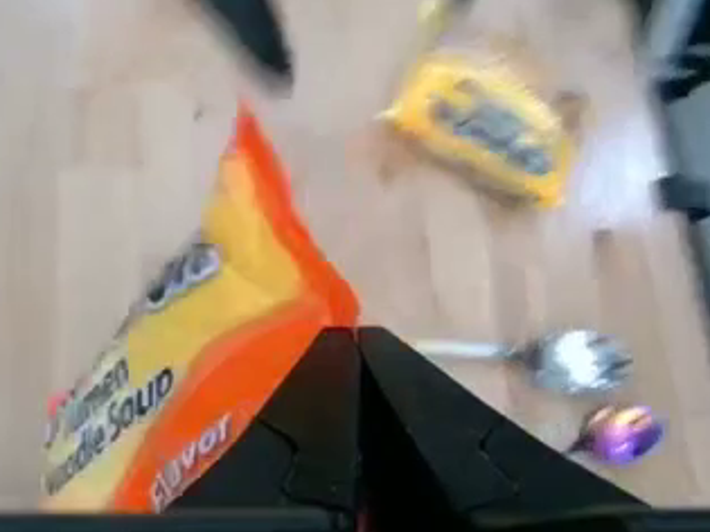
Question: Find the distance between pixel (x=330, y=303) and the camera. Give it in cm. Roughly is fine. Return JSON.
Answer: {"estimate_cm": 11}

Question: What is the depth value of pixel (x=5, y=190)? Give it in cm. Roughly is fine. Return JSON.
Answer: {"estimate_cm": 38}

Question: Camera distance of pixel (x=233, y=476)? Give it in cm. Roughly is fine. Return JSON.
Answer: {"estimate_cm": 6}

Question: Determine whether pixel (x=420, y=118) is located at a distance greater than 100cm from the camera. Return JSON.
Answer: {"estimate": false}

Question: Can you tell if pixel (x=276, y=224) is closer to the camera than pixel (x=57, y=350)? Return JSON.
Answer: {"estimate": true}

